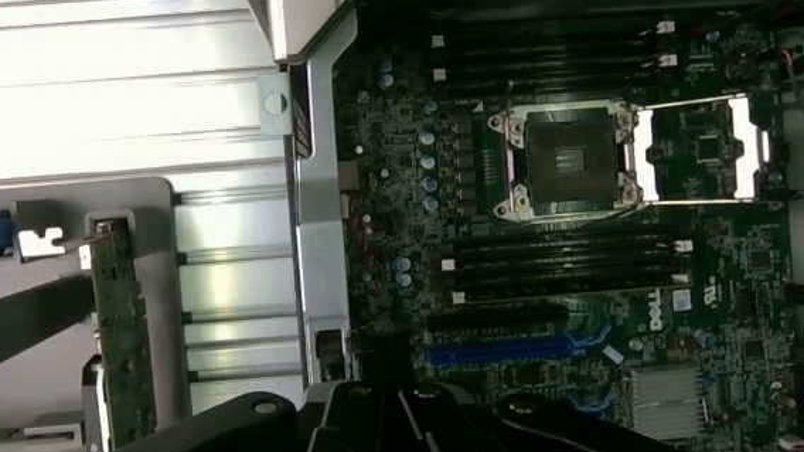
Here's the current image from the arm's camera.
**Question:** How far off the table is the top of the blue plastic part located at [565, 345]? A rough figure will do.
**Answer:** around 3 cm

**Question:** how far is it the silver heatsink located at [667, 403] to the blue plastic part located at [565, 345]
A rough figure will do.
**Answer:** around 8 cm

